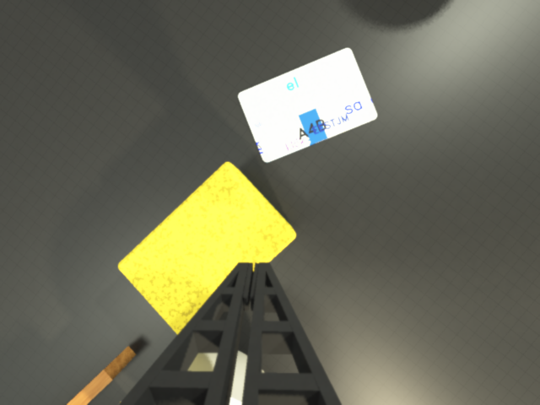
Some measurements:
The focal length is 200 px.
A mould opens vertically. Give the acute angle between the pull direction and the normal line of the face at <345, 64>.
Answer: approx. 0 deg
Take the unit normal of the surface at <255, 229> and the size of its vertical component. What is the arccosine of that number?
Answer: approx. 0 deg
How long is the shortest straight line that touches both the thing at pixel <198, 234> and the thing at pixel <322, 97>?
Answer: approx. 17 millimetres
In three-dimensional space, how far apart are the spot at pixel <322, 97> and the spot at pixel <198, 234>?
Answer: approx. 124 millimetres
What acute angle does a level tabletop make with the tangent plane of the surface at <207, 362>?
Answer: approx. 78 deg
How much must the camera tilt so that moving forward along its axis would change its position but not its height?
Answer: approx. 88 deg
